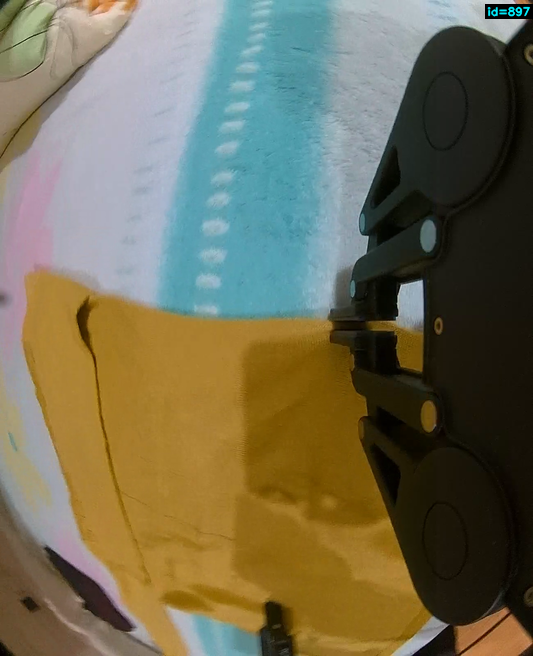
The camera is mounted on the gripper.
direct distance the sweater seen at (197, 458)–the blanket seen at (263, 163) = 193 millimetres
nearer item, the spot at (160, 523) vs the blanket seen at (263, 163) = The blanket seen at (263, 163)
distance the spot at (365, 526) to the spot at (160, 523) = 185 millimetres
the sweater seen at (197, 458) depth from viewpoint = 193 millimetres
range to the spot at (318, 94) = 140 millimetres
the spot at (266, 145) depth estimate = 156 millimetres
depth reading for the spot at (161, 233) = 189 millimetres
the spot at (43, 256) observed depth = 257 millimetres
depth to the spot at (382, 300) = 93 millimetres
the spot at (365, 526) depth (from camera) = 152 millimetres
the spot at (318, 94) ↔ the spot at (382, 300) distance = 134 millimetres
